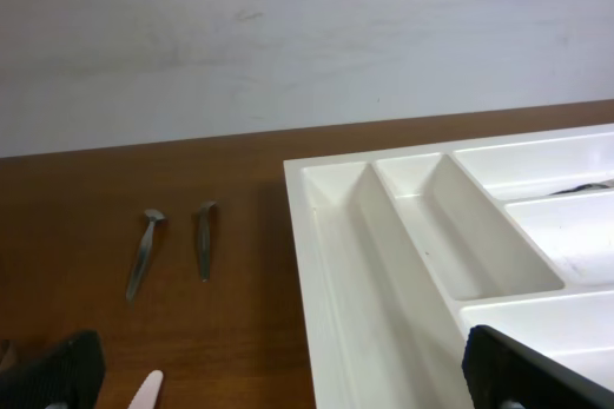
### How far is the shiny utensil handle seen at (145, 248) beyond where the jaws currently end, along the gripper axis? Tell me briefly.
Around 26.8 centimeters to go.

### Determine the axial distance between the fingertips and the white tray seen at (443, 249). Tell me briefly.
I'd say 23.7 centimeters.

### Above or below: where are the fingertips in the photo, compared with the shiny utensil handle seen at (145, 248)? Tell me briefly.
The fingertips appear below the shiny utensil handle seen at (145, 248) in the photo.

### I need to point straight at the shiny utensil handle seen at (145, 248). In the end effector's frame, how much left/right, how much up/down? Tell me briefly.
The gripper should go 14.6 centimeters left and 13.4 centimeters down.

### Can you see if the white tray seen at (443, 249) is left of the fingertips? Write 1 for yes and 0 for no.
0

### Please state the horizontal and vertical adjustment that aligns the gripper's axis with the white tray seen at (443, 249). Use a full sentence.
It's 14.7 centimeters right and 11.6 centimeters down in the gripper's frame.

